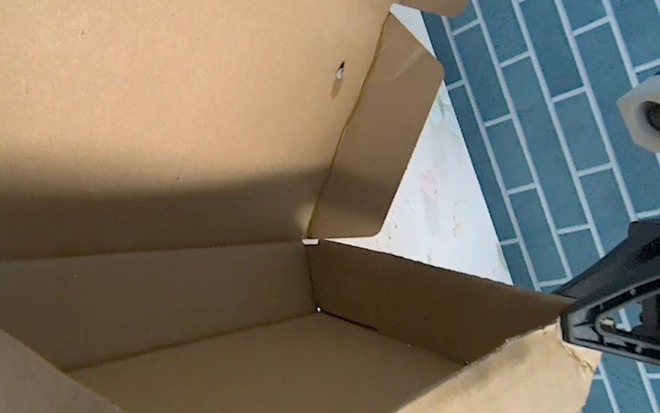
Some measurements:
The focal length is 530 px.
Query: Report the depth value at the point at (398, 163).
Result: 348mm
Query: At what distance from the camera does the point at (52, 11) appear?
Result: 152mm
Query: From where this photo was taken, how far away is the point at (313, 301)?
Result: 367mm
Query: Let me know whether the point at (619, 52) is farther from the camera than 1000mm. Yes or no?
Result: No
